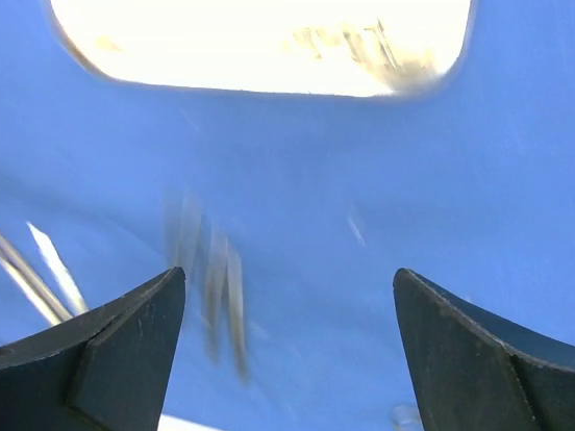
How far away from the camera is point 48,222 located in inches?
13.34

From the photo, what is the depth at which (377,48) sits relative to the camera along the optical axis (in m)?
0.230

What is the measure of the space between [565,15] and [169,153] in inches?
9.63

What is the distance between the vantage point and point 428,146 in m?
0.244

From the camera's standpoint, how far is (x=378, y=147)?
251mm

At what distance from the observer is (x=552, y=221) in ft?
0.790

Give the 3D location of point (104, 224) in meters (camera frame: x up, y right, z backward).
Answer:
(-0.007, -0.145, -0.325)

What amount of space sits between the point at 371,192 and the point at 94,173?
20.5cm

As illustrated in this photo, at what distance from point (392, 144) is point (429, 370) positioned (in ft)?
0.544

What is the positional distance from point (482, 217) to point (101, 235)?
11.10 inches

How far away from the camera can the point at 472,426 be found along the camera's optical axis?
8.3cm

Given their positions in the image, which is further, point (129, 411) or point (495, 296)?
point (495, 296)

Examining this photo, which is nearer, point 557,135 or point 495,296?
point 557,135

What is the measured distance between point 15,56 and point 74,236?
138mm

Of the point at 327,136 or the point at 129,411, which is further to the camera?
the point at 327,136

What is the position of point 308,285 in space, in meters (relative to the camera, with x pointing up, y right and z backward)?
(-0.051, 0.016, -0.297)

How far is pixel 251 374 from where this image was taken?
0.343 metres

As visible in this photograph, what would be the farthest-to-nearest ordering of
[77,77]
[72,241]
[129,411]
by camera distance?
1. [72,241]
2. [77,77]
3. [129,411]

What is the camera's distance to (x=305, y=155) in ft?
0.868

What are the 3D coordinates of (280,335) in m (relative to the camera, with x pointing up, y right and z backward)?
(-0.095, -0.005, -0.320)

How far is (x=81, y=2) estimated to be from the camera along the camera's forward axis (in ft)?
0.868

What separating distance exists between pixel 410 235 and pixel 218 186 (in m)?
0.135

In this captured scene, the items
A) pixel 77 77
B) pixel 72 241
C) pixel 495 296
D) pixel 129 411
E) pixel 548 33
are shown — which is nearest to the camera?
pixel 129 411
